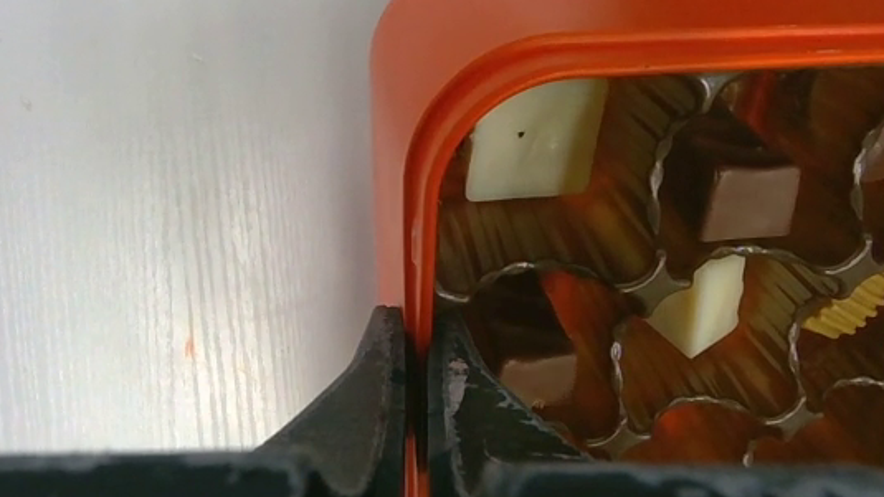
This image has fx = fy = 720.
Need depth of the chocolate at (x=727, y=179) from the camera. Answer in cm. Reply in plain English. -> Looking through the camera, the chocolate at (x=727, y=179) is about 14.5 cm away.
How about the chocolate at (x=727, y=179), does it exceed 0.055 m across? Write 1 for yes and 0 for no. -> 0
